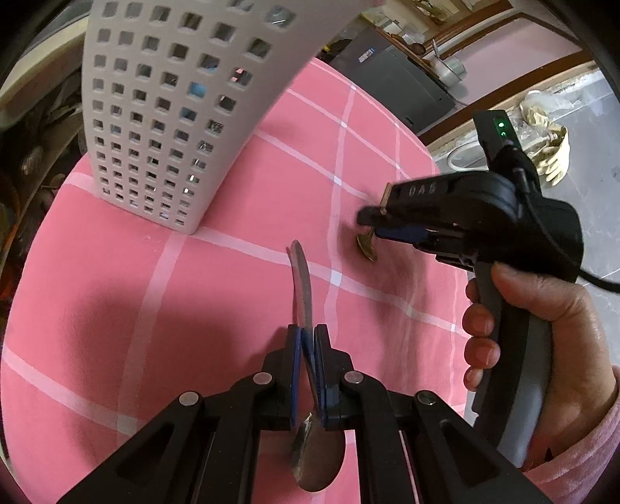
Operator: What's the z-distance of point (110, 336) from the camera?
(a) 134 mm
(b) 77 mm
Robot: b
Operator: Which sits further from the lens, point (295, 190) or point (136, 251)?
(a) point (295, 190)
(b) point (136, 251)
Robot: a
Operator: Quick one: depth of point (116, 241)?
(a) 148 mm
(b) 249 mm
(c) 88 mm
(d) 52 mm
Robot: c
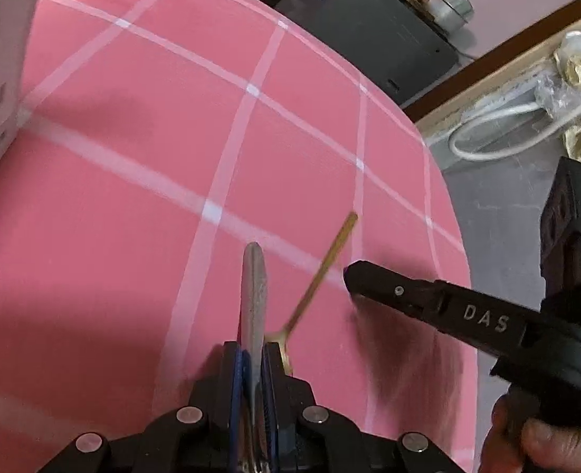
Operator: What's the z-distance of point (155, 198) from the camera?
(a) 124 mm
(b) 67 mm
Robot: a
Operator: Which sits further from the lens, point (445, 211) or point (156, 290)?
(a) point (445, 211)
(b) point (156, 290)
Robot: a
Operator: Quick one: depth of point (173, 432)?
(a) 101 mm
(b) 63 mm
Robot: b
